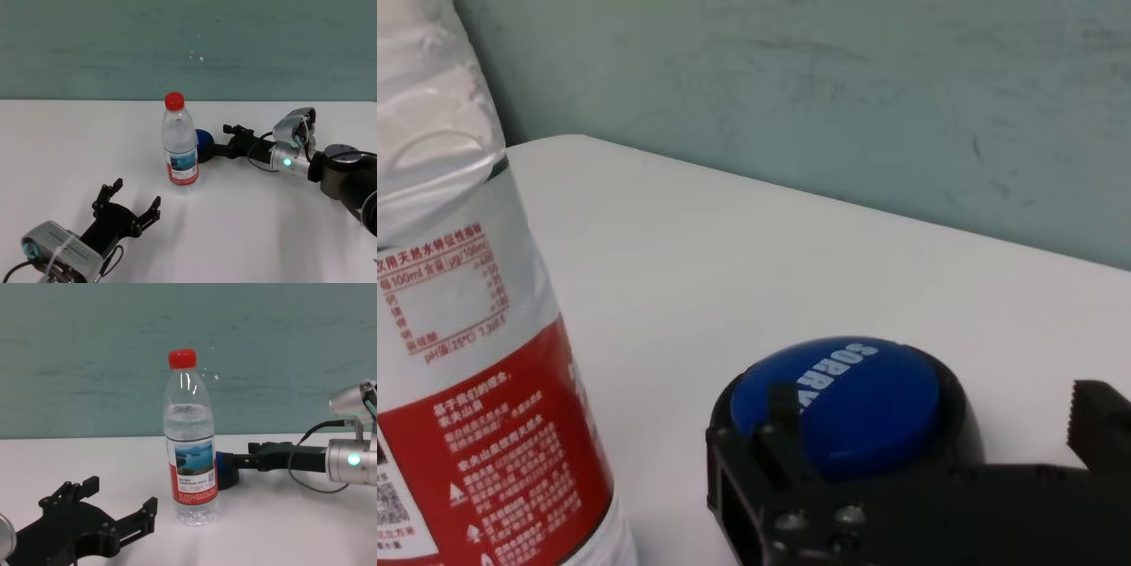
- the bottle seen at 472,355 depth estimate (millimetres): 141
- the spot at pixel 895,528 distance to camera (millimetres): 109
- the spot at pixel 646,25 depth (millimetres): 632
- farther from camera (the spot at pixel 449,438 vs the spot at pixel 598,146): spot at pixel 598,146
- range to the spot at pixel 509,360 (millimetres): 147
